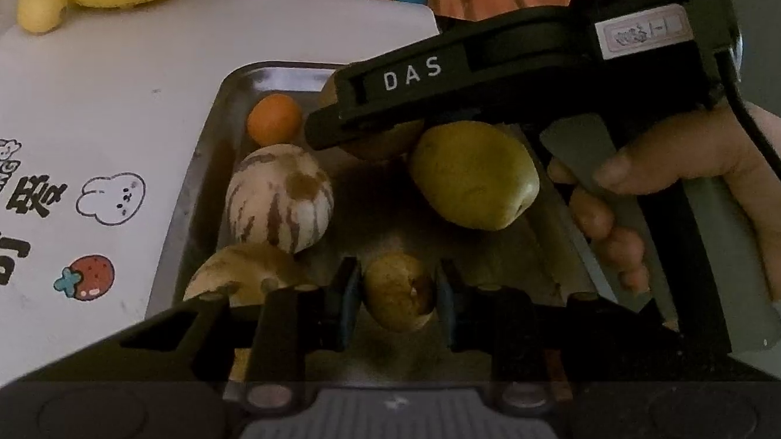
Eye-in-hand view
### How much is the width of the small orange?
3.3 centimetres

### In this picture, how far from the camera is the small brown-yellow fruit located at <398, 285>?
13.2 centimetres

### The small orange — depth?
24.1 centimetres

